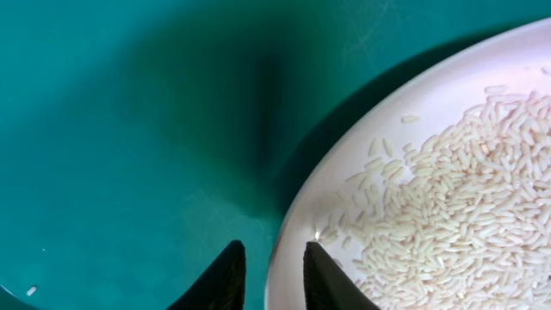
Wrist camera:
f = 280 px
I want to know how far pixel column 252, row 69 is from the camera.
From the viewpoint of this photo, pixel column 252, row 69 is 9.7 centimetres away.
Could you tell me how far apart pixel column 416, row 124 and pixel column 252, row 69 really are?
The Euclidean distance from pixel column 416, row 124 to pixel column 252, row 69 measures 5.8 centimetres.
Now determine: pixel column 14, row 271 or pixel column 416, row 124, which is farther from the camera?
Of pixel column 14, row 271 and pixel column 416, row 124, the more remote from the camera is pixel column 14, row 271.
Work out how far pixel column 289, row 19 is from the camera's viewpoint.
The camera depth at pixel column 289, row 19 is 9.2 centimetres.
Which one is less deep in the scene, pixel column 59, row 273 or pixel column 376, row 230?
Comparing pixel column 59, row 273 and pixel column 376, row 230, the smaller distance from the camera belongs to pixel column 376, row 230.
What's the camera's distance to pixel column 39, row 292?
The estimated depth of pixel column 39, row 292 from the camera is 13.3 centimetres.
